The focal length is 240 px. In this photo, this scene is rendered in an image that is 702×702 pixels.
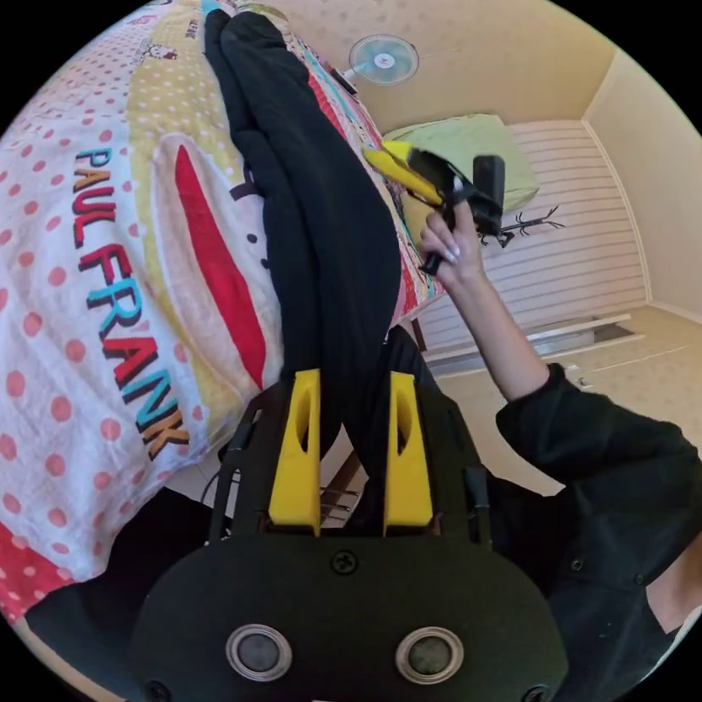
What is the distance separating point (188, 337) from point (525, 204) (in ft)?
10.008

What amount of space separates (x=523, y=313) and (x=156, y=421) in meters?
3.078

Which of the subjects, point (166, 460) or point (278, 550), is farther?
point (166, 460)

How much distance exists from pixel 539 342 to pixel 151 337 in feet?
7.996

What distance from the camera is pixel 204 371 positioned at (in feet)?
0.402

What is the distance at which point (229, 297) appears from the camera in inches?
5.76

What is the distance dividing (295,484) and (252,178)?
0.255 meters

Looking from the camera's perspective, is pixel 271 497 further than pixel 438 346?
No

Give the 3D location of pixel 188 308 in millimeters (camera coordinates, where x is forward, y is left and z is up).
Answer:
(118, 93, 27)

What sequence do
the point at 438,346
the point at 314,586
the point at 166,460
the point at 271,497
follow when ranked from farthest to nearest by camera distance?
the point at 438,346
the point at 166,460
the point at 271,497
the point at 314,586

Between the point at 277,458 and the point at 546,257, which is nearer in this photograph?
the point at 277,458

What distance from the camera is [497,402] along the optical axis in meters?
1.389

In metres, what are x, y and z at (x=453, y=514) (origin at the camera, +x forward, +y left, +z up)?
(0.055, -0.030, -0.047)

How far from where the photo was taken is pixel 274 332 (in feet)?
0.590

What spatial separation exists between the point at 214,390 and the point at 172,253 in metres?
0.085

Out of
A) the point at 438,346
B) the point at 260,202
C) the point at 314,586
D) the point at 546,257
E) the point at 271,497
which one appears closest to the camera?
the point at 314,586

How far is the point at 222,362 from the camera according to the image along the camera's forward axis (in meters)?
0.138

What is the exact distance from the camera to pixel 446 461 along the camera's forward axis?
7.2cm

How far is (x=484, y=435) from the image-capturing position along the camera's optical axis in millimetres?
1172

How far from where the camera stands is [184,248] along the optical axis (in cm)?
11.9

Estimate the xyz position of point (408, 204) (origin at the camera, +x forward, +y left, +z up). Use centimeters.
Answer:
(86.0, -22.8, 60.4)

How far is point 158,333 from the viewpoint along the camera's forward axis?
97 mm

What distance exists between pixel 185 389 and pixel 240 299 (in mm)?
72
